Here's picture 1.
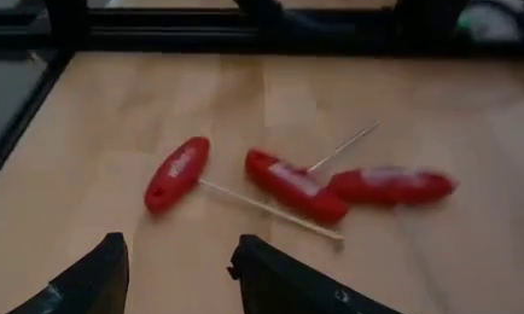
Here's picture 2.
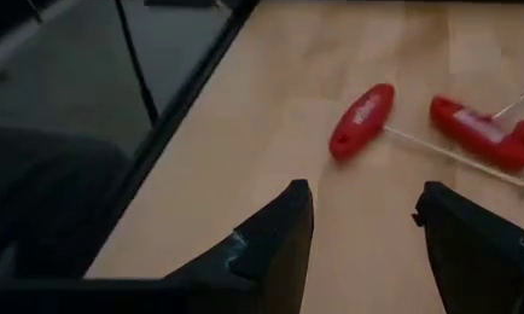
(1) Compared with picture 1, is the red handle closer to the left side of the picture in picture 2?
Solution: no
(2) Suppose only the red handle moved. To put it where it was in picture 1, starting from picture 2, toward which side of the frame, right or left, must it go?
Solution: left
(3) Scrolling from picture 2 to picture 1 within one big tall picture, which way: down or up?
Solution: up
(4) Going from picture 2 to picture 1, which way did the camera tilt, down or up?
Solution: up
